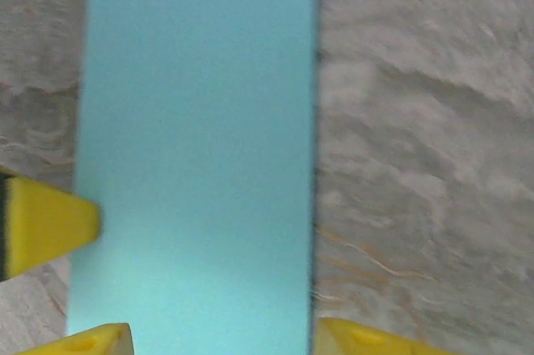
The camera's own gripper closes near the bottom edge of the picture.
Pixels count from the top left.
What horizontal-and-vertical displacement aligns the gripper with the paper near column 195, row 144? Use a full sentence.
The lateral and vertical move bringing the gripper in line with the paper near column 195, row 144 is 0.011 m left and 0.013 m up.
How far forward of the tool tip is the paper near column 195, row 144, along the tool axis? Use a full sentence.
Depth-wise, along the approach, the paper near column 195, row 144 lies in front of the fingers by 0.094 m.
